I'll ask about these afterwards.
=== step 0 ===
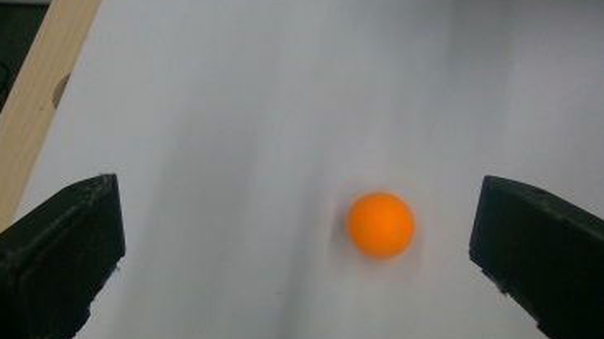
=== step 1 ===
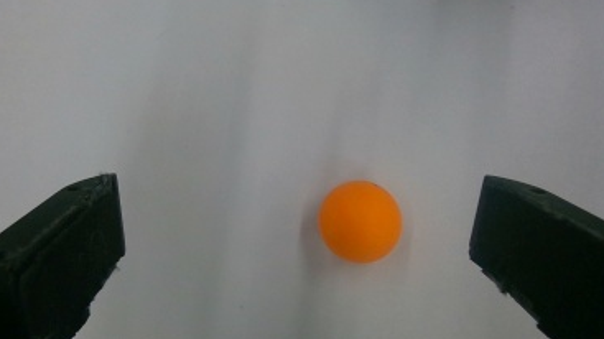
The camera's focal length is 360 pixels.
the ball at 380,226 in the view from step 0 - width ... 4 centimeters
